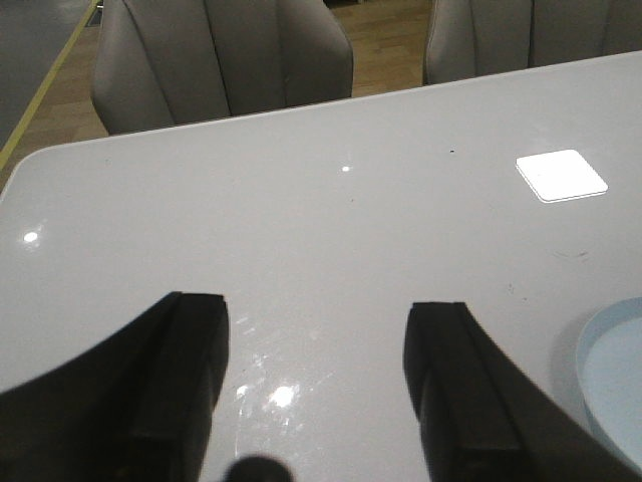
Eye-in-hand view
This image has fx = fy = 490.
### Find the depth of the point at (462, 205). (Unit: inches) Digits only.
23.6

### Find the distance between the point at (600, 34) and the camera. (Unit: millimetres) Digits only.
946

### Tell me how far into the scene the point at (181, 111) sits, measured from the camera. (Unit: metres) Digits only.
1.035

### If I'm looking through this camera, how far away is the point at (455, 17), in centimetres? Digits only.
90.9

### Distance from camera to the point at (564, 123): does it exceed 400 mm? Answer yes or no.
yes

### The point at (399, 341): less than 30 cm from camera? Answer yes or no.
no

